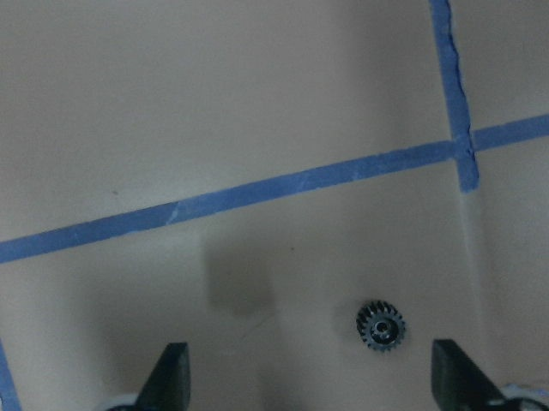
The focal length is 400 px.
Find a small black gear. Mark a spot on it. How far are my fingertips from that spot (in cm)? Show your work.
Where the fingertips would meet: at (307, 349), depth ≈ 16.0 cm
Small black gear: at (380, 324), depth ≈ 19.1 cm
Forward = object depth - fingertip depth = 19.1 - 16.0 = 3.1 cm
Right of the fingertips ≈ 3.7 cm
Down from the fingertips ≈ -0.1 cm
Straight-line distance = sqrt(forward^2 + right^2 + down^2) = sqrt(3.1^2 + 3.7^2 + (-0.1)^2) = 4.8 cm
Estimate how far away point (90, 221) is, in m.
0.187
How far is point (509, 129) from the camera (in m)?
0.185
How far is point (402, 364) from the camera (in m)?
0.196
